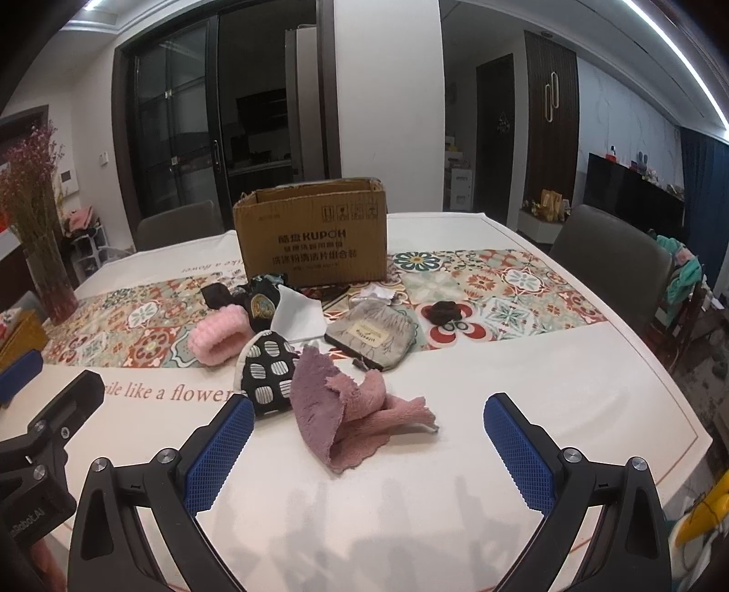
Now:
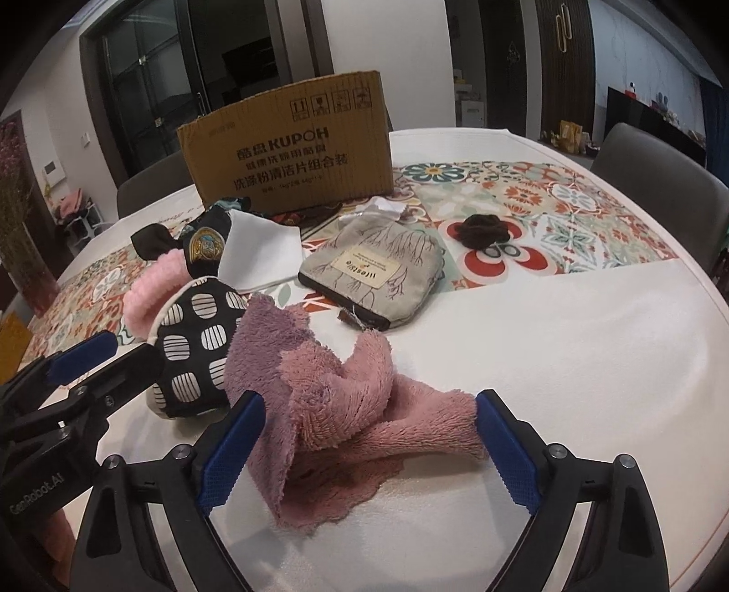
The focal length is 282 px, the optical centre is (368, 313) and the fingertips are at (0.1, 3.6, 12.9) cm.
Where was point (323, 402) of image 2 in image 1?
[356, 396]
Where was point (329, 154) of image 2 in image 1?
[344, 249]
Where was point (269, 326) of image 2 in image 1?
[318, 364]
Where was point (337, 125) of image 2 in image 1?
[352, 229]
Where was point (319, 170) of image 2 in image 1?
[336, 259]
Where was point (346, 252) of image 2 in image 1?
[356, 324]
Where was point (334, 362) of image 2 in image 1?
[355, 384]
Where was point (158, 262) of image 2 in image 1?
[221, 311]
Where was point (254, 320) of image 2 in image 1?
[309, 360]
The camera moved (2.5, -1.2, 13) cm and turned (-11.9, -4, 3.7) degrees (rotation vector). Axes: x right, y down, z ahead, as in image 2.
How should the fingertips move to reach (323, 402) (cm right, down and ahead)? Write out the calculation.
Match in image 1: (356, 396)
Lens distortion: small
With the camera's turn undone = (356, 396) rotated by (11.9, 4, -3.7) degrees = (379, 335)
Shift in y = 335 − 402 = -67 px
Pixels from centre = 335 − 313 = 22 px
Depth = (focal length × move down − pixels from centre × move ahead) / shift = (282 × (-1.2) − 22 × 13) / (-67) = (-338.4 − 286) / (-67) = -624.4 / (-67) = 9.3 cm
Right of the camera ≈ -1.6 cm
Down from the camera ≈ 3.1 cm
Offset = (right, down, depth) − fingertips = (-1.6, 3.1, 9.3) − (0.1, 3.6, 12.9) = (-1.7, -0.5, -3.6) cm
Would closing now pinch that exact spot? maybe
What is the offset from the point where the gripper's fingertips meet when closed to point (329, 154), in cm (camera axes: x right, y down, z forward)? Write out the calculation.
Match in image 1: (344, 249)
Lens distortion: too large to triangulate
Estimated depth ≈ 26.4 cm
Right of the camera ≈ -4.2 cm
Down from the camera ≈ -17.0 cm
Offset = (right, down, depth) − fingertips = (-4.2, -17.0, 26.4) − (0.1, 3.6, 12.9) = (-4.3, -20.6, 13.5) cm
Would closing now pinch that exact spot? no
